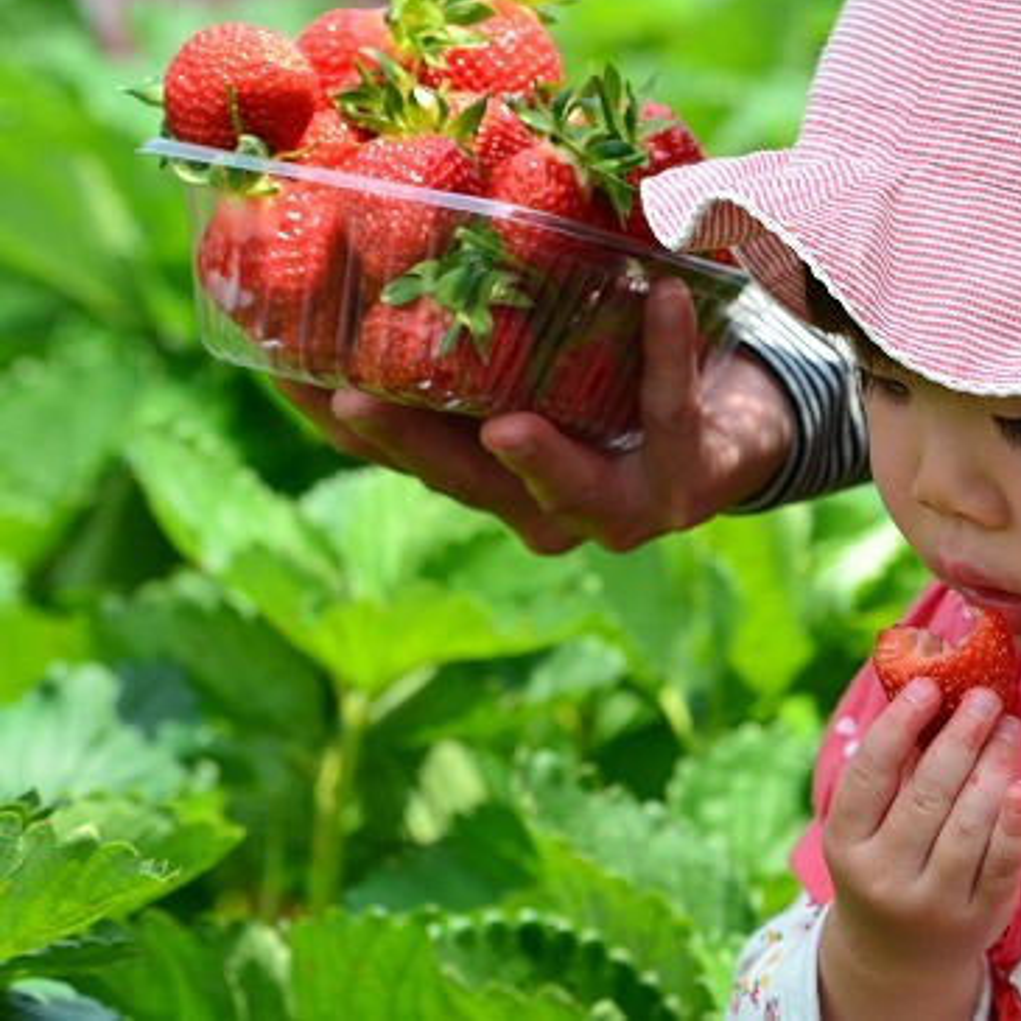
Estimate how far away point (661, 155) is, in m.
2.407
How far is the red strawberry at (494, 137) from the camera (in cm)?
238.6
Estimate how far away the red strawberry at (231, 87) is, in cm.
238.8
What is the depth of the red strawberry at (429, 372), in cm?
237.9
